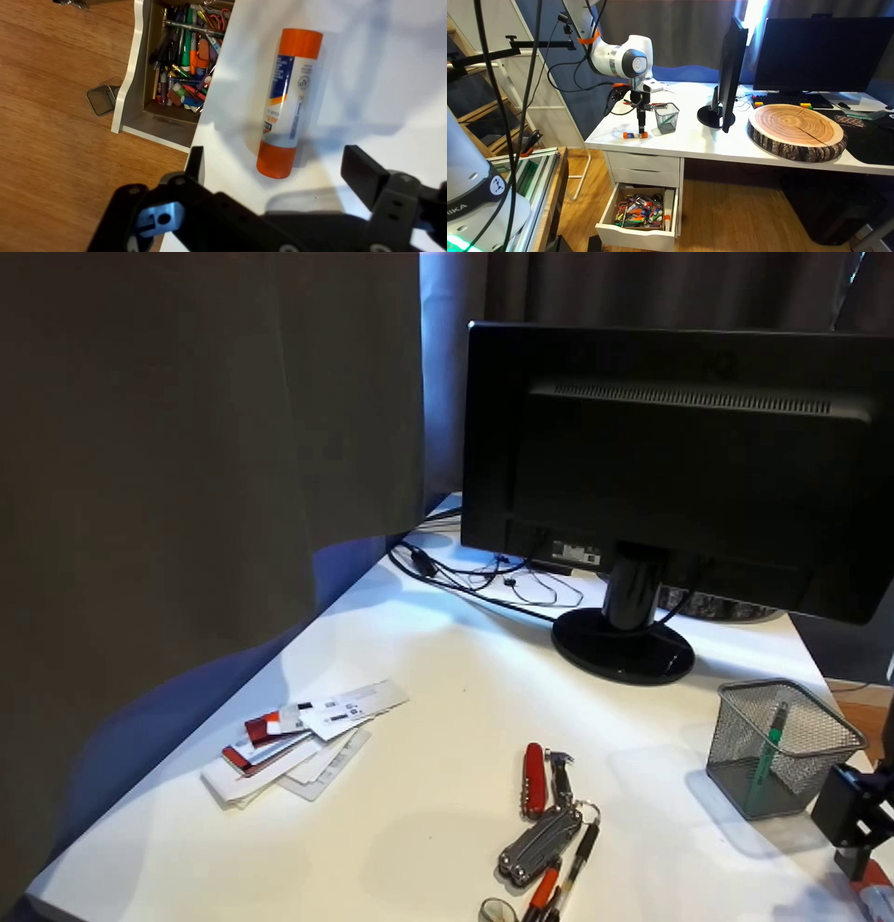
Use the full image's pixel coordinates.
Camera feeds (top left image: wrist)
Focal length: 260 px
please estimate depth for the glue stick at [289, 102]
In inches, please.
About 7.2 in from the camera.
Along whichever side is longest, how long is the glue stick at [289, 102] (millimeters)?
Maybe 108 mm.
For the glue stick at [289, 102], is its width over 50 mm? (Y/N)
N
